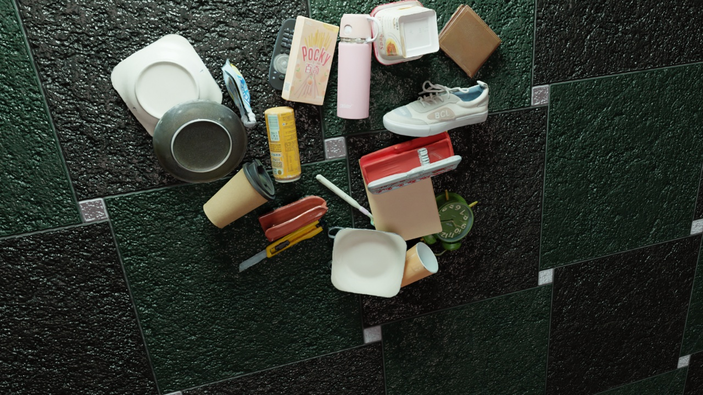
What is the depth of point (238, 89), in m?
0.876
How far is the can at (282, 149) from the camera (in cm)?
101.8
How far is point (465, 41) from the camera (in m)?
1.049
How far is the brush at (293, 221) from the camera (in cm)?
107.2
